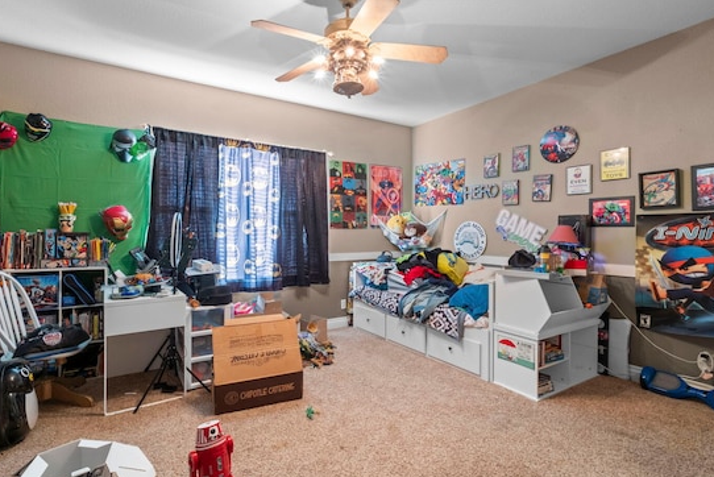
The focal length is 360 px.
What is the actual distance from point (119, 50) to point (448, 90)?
2.93 metres

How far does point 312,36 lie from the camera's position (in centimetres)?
191

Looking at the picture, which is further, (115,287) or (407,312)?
(407,312)

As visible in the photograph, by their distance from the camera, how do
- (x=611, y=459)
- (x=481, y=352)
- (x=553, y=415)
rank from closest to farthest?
1. (x=611, y=459)
2. (x=553, y=415)
3. (x=481, y=352)

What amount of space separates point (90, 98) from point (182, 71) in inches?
30.2

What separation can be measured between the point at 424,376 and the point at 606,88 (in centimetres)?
279

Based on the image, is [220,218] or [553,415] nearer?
[553,415]

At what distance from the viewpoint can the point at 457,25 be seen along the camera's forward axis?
2.47m

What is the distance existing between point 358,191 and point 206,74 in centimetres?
210

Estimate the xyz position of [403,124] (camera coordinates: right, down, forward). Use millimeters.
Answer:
(611, -1528, 4781)

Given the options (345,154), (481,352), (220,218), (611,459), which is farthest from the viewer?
(345,154)

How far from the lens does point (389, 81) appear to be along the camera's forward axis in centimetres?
334

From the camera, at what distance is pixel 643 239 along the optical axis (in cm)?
286

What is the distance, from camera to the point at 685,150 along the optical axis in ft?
8.81

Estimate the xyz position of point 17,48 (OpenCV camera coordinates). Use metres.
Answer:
(-2.59, -1.45, 2.56)

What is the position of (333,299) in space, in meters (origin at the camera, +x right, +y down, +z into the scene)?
(-0.29, 0.72, 4.28)

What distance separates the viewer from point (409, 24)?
2.43 meters

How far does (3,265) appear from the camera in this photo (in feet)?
7.86

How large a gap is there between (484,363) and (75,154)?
364 centimetres

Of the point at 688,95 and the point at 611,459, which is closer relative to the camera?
the point at 611,459

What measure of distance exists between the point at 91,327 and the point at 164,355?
24.9 inches

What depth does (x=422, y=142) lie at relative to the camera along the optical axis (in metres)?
4.76

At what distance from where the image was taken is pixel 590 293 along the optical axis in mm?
3031
